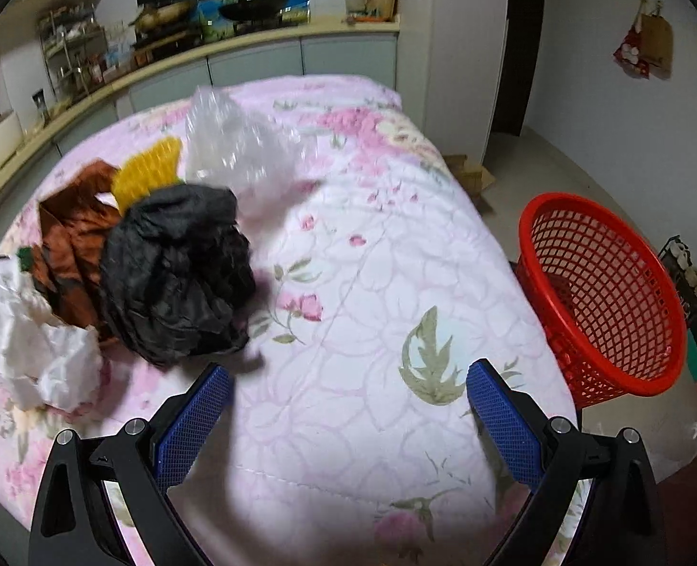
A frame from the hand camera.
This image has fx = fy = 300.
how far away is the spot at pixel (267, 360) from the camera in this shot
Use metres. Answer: Roughly 0.119 metres
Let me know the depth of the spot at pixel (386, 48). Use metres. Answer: Roughly 0.888 metres
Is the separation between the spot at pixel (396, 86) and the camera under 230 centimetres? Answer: Yes
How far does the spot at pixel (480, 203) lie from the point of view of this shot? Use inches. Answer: Roughly 50.2 inches
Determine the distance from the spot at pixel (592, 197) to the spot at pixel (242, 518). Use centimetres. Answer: Roughly 219.9 centimetres
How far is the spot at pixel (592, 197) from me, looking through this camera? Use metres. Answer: Roughly 1.379 metres
